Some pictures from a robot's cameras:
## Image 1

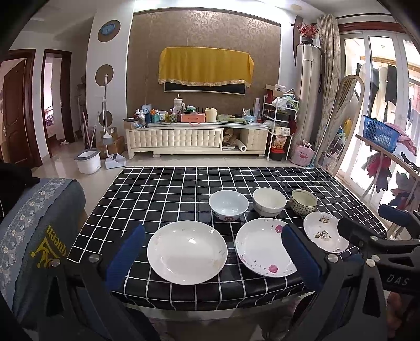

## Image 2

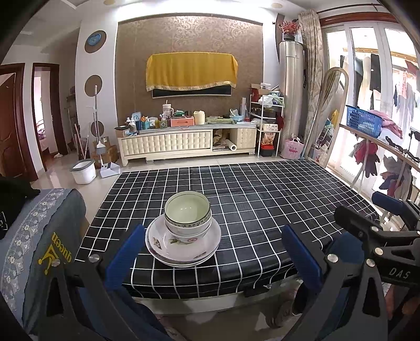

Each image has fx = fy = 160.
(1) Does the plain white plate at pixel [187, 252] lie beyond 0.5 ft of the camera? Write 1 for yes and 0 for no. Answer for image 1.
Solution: 1
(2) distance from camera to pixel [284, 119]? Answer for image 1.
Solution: Estimated at 5.8 ft.
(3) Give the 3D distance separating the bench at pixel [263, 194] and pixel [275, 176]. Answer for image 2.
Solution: Somewhere around 0.6 ft.
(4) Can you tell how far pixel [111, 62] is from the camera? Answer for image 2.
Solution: It's roughly 4.7 ft from the lens.
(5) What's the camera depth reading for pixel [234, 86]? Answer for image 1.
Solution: About 6.0 ft from the camera.
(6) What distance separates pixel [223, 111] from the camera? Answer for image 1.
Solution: Maybe 6.6 ft.
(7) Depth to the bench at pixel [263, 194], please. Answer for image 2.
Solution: Looks like 2.0 ft.
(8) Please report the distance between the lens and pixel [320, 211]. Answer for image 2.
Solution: Approximately 1.6 ft.
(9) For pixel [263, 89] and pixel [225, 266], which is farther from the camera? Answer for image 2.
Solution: Pixel [263, 89] is the farther one.
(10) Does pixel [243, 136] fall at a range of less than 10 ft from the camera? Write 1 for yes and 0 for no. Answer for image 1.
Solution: 1
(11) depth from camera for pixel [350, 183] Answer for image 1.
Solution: Depth: 5.0 ft.
